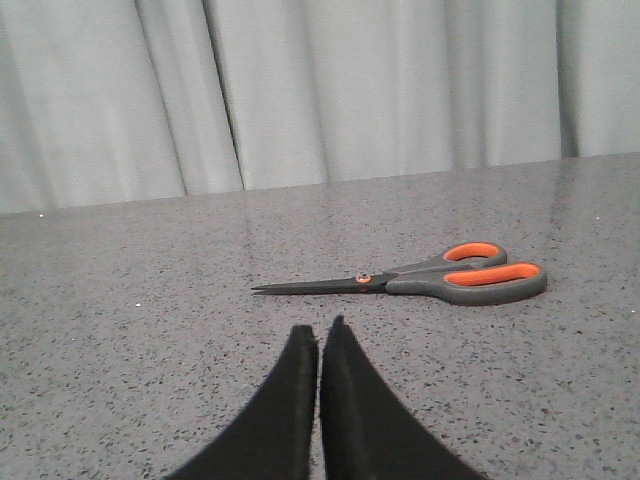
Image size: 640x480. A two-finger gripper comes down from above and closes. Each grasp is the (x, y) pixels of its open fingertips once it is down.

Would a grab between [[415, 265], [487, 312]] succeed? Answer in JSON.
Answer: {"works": true}

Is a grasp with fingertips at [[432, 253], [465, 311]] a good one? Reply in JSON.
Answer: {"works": true}

